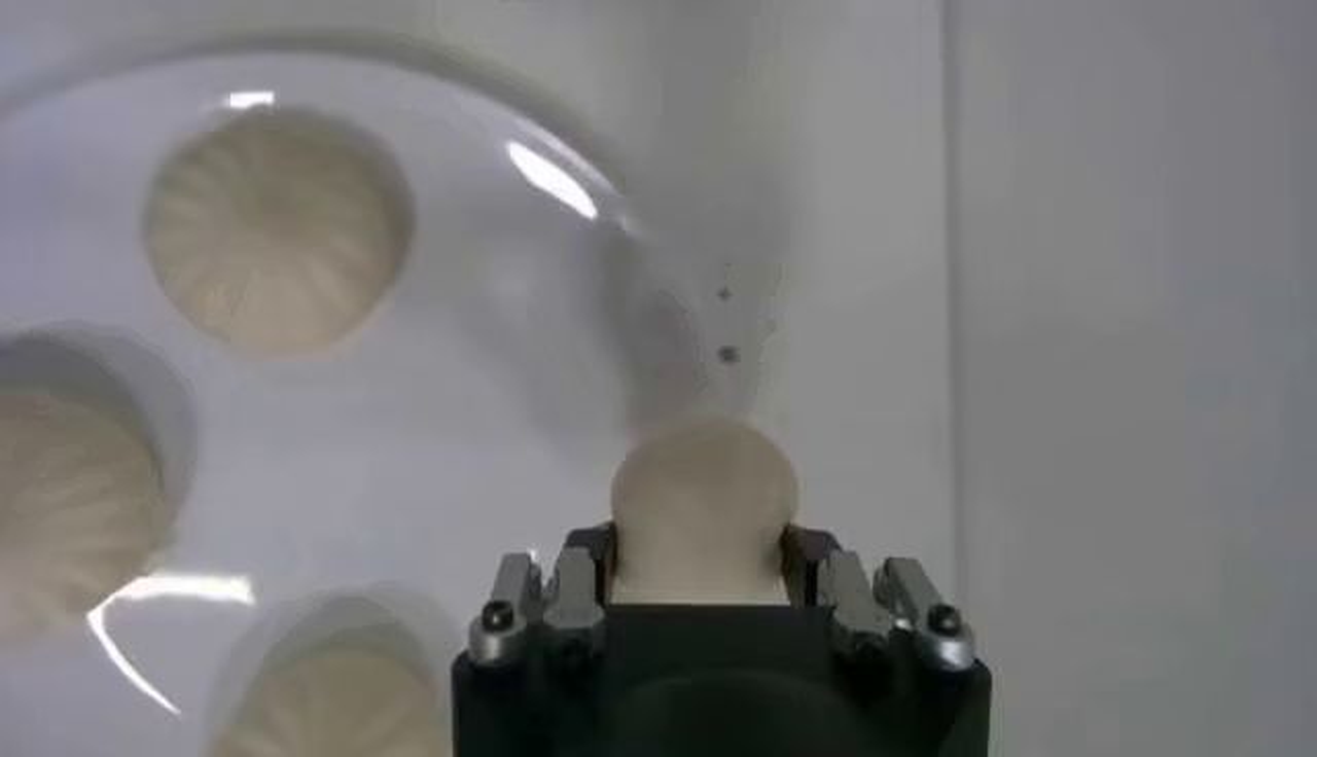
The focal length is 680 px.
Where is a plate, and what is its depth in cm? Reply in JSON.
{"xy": [381, 461], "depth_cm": 29.7}
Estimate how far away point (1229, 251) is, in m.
0.522
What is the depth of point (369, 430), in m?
0.296
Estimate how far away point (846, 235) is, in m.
0.402
